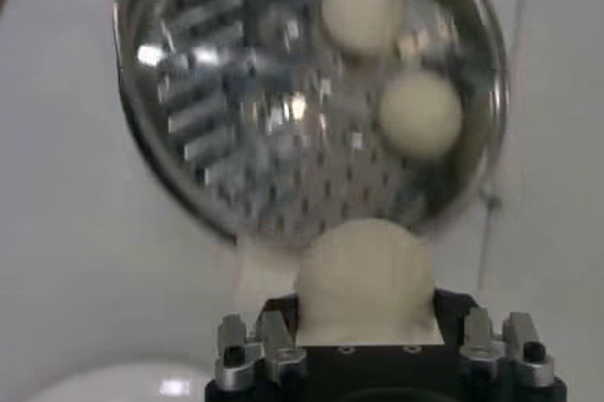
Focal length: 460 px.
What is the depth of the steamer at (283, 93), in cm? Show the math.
Real size ~ 29.1 cm
Edges: (120, 93), (507, 93)
Size in pixels = 507 - 120 = 387 px
Distance from the camera = focal length * real size / size in pixels = 460 * 29.1 / 387 = 34.6 cm
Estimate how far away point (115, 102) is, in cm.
46.0
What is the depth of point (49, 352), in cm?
41.4
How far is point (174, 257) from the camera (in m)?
0.466
